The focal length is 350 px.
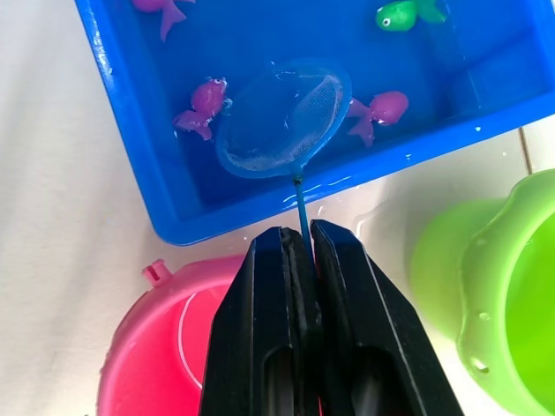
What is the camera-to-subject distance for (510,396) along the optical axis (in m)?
0.144

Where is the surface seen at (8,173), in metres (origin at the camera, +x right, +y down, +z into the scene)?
(-0.156, -0.020, 0.198)

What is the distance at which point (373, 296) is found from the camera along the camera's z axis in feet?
0.208

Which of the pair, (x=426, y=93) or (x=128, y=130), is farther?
(x=426, y=93)

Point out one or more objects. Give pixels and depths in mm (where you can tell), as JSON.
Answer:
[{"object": "net", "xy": [285, 117]}, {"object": "pink fish", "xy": [200, 107], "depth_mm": 191}]

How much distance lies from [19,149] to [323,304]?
212 mm

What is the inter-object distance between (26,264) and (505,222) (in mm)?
250

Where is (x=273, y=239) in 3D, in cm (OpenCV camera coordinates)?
(-0.1, 0.7, 8.1)

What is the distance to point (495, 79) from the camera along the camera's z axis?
196 millimetres

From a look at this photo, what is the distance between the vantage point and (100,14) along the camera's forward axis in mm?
134

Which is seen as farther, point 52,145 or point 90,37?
point 52,145

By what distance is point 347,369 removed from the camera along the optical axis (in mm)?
60

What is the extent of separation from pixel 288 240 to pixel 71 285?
0.177 meters

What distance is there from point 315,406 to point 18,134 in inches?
8.79

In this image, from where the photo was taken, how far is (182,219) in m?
0.137

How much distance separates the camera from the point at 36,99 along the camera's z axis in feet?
0.655

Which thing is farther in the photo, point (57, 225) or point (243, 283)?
point (57, 225)

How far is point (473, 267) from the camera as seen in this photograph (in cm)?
14.9
